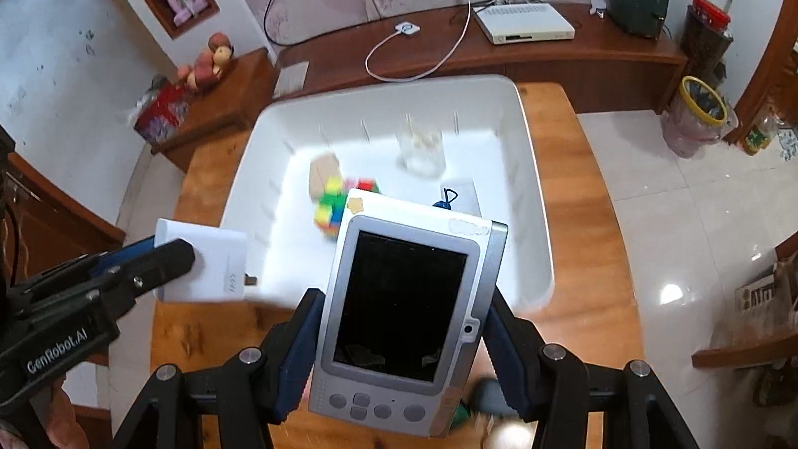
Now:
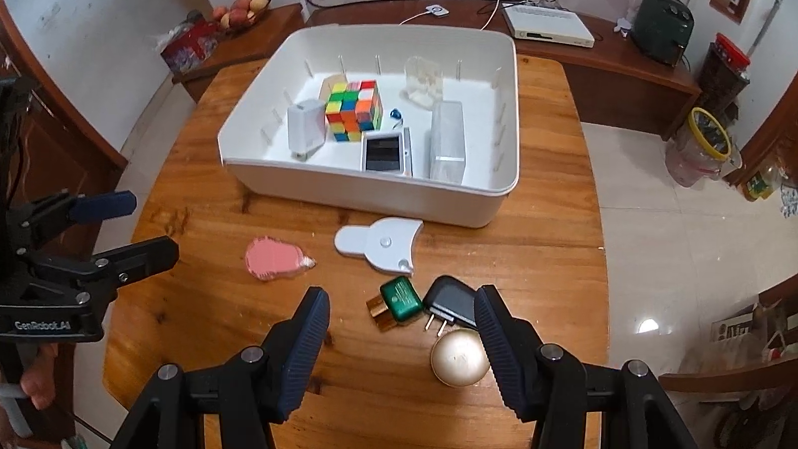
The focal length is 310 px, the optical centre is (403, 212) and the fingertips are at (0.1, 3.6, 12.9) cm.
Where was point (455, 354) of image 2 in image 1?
[506, 444]
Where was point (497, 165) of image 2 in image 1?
[520, 236]
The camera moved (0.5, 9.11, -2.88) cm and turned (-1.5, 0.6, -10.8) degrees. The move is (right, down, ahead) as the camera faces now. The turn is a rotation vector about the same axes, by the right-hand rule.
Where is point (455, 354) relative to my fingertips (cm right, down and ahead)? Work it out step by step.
Same point in image 1: (506, 444)
Lens distortion: too large to triangulate
Depth by eye ≈ 23.8 cm
Right of the camera ≈ 4.4 cm
Down from the camera ≈ 11.9 cm
From the fingertips = (right, down, depth) - fingertips = (4.4, 11.9, 23.8) - (0.1, 3.6, 12.9) = (4.3, 8.3, 10.9) cm
Is that point where the fingertips would close? no
